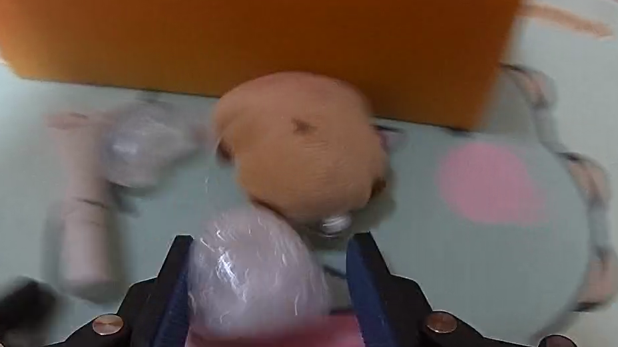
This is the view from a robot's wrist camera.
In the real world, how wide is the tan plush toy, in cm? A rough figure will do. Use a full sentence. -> The real-world width of the tan plush toy is close to 4 cm.
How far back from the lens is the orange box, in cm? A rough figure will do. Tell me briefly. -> The camera depth at the orange box is 11 cm.
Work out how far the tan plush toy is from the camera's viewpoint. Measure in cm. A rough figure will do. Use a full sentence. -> The z-distance from the camera to the tan plush toy is 11 cm.
